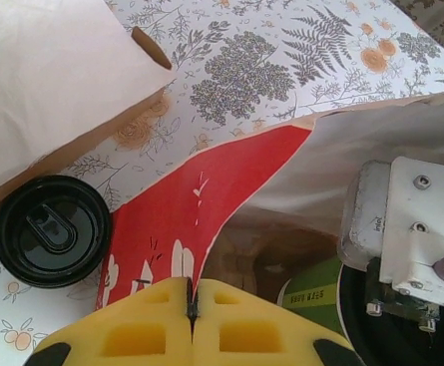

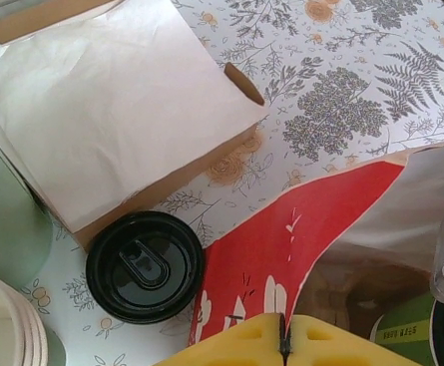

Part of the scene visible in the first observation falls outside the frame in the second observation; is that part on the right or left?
right
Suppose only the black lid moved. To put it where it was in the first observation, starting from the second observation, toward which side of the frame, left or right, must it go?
left
